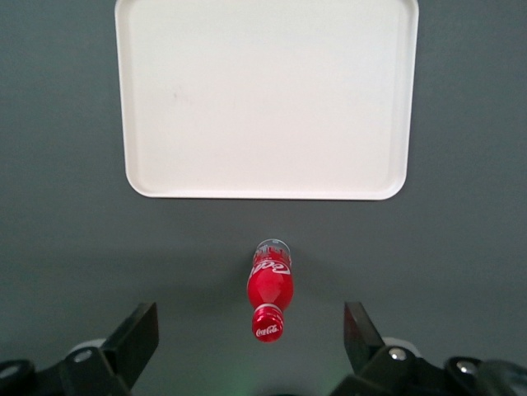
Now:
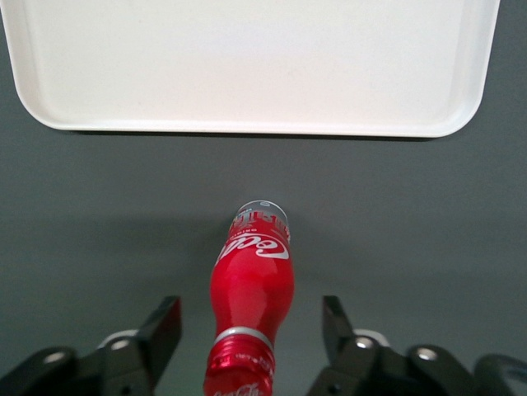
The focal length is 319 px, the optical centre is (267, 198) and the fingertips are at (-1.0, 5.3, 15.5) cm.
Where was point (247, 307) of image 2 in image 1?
[269, 295]
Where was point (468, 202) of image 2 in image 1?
[406, 239]
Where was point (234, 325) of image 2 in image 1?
[264, 302]
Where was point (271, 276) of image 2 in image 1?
[280, 281]
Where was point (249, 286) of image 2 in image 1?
[270, 287]
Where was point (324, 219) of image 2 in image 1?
[313, 251]
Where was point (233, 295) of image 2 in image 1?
[262, 290]
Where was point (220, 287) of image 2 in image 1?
[254, 287]
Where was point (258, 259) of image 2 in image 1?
[274, 274]
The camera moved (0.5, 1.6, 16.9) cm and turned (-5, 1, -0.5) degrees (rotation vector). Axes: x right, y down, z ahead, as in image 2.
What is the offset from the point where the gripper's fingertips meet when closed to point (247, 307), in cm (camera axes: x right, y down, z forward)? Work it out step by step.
In image 1: (269, 295)
Lens distortion: small
Corrected for the turn = (269, 295) rotated by (5, -1, 0.5) degrees = (263, 265)
Parallax in y = 265 − 307 = -42 px
Pixels from centre = 265 − 198 = 67 px
Depth = (focal length × move down − pixels from centre × move ahead) ÷ parallax = (319 × 1.6 − 67 × 16.9) ÷ (-42) = (510.4 − 1132.3) ÷ (-42) = -621.9 ÷ (-42) = 14.8 cm
Right of the camera = (x − centre x) × depth ÷ focal length = (247 − 267) × 14.8 ÷ 319 = -0.9 cm
Down from the camera = (y − centre y) × depth ÷ focal length = (307 − 198) × 14.8 ÷ 319 = 5.1 cm
Offset = (right, down, depth) − fingertips = (-0.9, 5.1, 14.8) − (-1.0, 5.3, 15.5) = (0.1, -0.2, -0.7) cm
Is that point where the fingertips would close? yes
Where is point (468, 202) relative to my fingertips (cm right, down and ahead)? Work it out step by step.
In image 1: (406, 239)
Lens distortion: small
Corrected for the turn = (406, 239) rotated by (5, -1, 0.5) degrees = (398, 212)
Parallax in x = 398 − 468 = -70 px
Pixels from centre = 398 − 267 = 131 px
Depth = (focal length × move right − pixels from centre × move ahead) ÷ parallax = (319 × 0.5 − 131 × 16.9) ÷ (-70) = (159.5 − 2213.9) ÷ (-70) = -2054.4 ÷ (-70) = 29.3 cm
Right of the camera ≈ 18.8 cm
Down from the camera ≈ 0.4 cm
Offset = (right, down, depth) − fingertips = (18.8, 0.4, 29.3) − (-1.0, 5.3, 15.5) = (19.8, -4.9, 13.8) cm
Is that point where the fingertips would close? no
